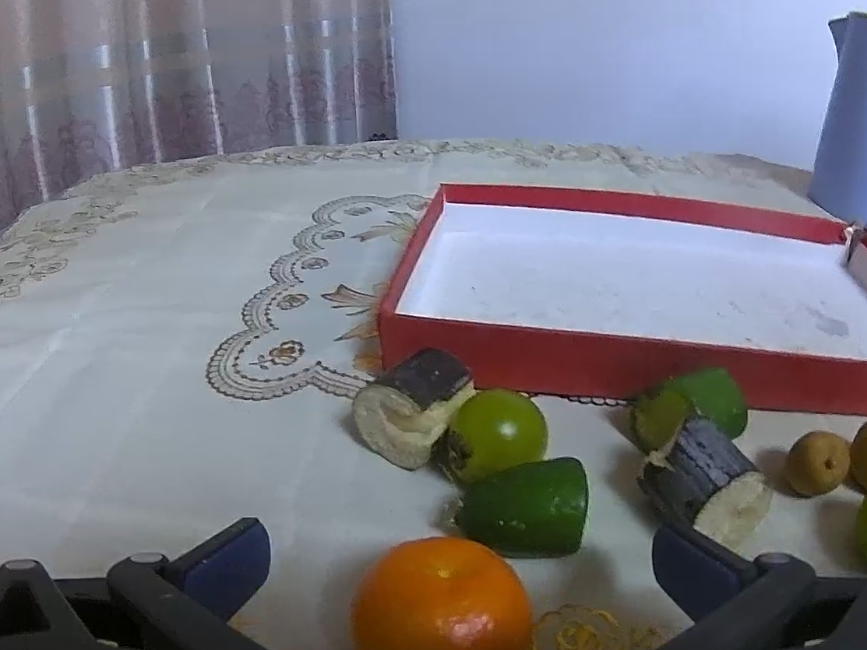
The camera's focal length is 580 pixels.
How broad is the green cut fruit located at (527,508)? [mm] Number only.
37
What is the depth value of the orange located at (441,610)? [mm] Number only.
121
